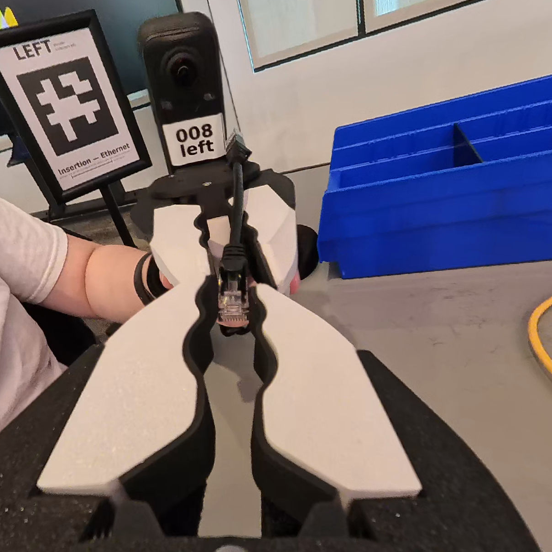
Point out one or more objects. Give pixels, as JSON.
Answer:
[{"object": "clear plastic plug", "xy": [232, 300]}]

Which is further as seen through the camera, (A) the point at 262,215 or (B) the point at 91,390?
(A) the point at 262,215

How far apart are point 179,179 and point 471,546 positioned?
9.08 inches

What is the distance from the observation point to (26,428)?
2.49 inches

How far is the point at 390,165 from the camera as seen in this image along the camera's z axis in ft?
1.692

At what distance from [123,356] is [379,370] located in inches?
2.45

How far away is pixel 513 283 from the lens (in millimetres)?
343

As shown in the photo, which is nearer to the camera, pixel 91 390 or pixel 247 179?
pixel 91 390

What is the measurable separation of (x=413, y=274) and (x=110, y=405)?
0.354 meters

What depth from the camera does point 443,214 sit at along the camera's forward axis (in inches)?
13.30

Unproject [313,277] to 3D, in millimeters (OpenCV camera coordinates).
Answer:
(38, 4, 419)

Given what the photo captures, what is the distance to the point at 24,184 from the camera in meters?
3.048

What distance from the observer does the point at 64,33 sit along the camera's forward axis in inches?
29.08

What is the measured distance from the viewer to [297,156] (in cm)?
293.3

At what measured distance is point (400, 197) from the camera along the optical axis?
331 mm

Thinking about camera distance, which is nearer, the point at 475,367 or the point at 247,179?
the point at 247,179

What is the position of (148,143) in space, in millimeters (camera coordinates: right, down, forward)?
(-1006, -1011, 2875)

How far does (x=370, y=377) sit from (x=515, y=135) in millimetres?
500
